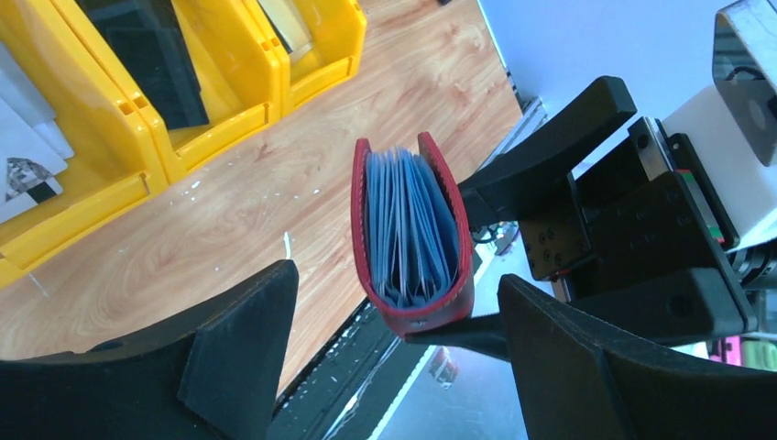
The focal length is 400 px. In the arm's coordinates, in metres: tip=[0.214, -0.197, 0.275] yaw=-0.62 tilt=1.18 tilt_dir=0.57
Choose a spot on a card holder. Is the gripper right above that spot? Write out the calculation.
Card holder: at (409, 215)
Spot straight below the gripper: (393, 273)
Gap right in the picture ≈ -0.010 m (measured in the arm's xy plane; from this camera angle, the point appears right of the landing spot)
Gap up in the picture ≈ 0.019 m
Picture right, in the arm's axes = (cos(yaw), sin(yaw)) = (cos(-0.62), sin(-0.62)) = (0.814, -0.581)
Picture up, in the arm's axes = (-sin(yaw), cos(yaw)) = (0.581, 0.814)
Move = gap right × picture right + gap up × picture up = -0.010 × (0.814, -0.581) + 0.019 × (0.581, 0.814) = (0.003, 0.021) m
Goal = tip + move = (0.214, -0.197) + (0.003, 0.021) = (0.217, -0.176) m
Distance to move = √(0.003² + 0.021²) = 0.021 m
Lined up (within 0.02 m)? 0.021 ≥ 0.02, so no
